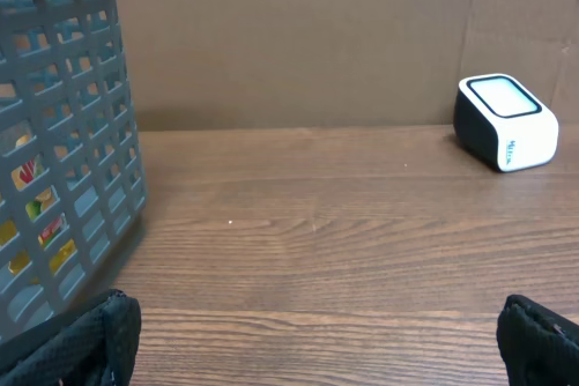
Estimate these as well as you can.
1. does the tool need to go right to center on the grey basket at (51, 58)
no
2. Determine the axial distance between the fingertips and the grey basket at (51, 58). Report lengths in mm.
174 mm
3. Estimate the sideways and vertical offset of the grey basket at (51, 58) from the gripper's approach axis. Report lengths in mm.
left 166 mm, up 37 mm
